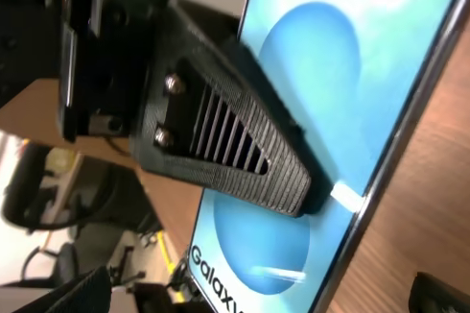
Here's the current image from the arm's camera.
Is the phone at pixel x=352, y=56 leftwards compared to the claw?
Nope.
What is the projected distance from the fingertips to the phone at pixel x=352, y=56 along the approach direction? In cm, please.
Roughly 0.8 cm.
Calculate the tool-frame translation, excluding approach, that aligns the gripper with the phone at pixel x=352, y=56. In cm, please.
Right by 2.2 cm, then up by 6.5 cm.
